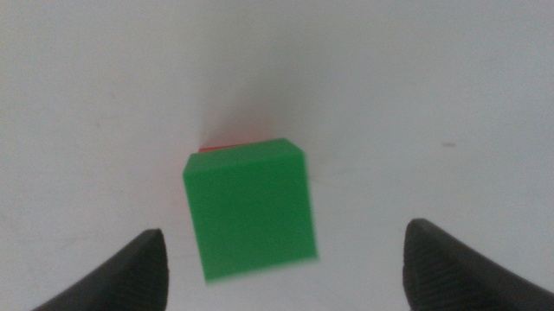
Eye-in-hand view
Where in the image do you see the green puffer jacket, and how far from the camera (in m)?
Not found.

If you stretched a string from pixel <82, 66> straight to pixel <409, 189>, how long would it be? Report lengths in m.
0.218

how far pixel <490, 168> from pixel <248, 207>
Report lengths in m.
0.198

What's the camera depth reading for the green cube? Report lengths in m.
0.151

